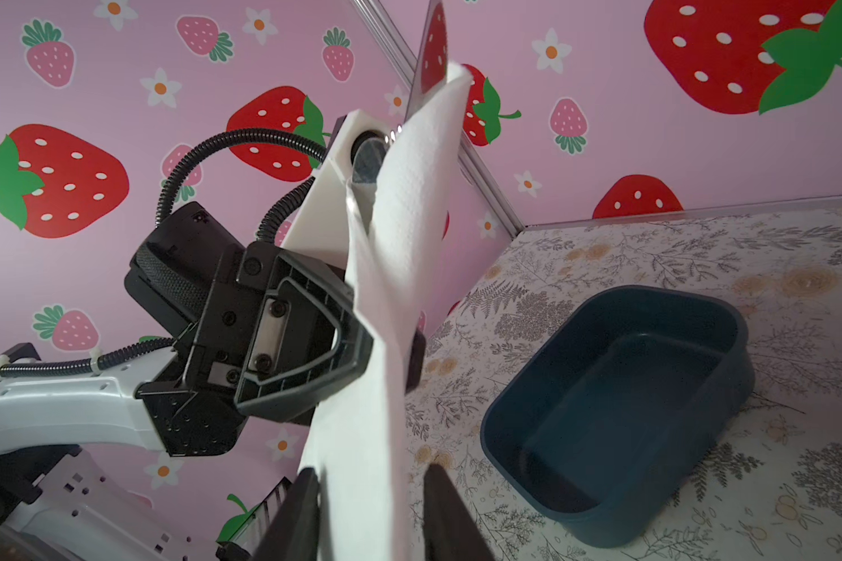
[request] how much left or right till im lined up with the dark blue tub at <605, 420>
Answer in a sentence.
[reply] Lining my fingers up with the dark blue tub at <605, 420> takes a sideways move of 25.4 centimetres to the right.
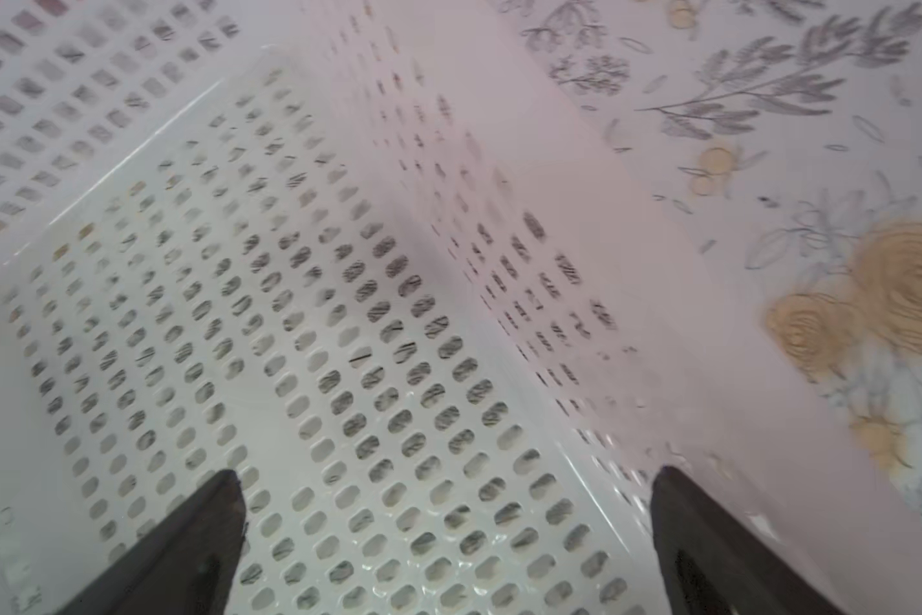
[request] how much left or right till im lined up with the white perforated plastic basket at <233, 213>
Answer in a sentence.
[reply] Lining my fingers up with the white perforated plastic basket at <233, 213> takes a sideways move of 9.6 centimetres to the left.
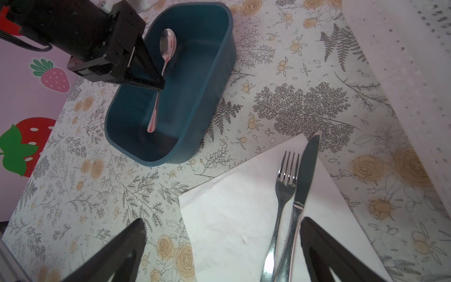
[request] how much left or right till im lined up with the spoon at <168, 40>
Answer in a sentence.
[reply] Lining my fingers up with the spoon at <168, 40> takes a sideways move of 8.7 centimetres to the left.
